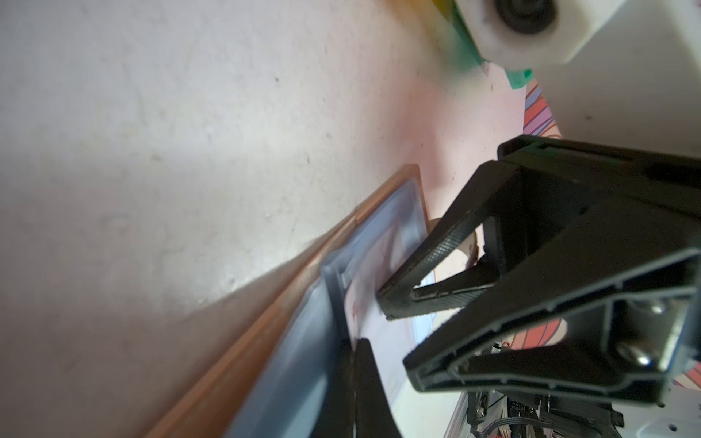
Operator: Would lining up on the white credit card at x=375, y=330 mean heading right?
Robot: Yes
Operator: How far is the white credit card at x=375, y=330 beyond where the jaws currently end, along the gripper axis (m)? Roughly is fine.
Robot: Around 0.02 m
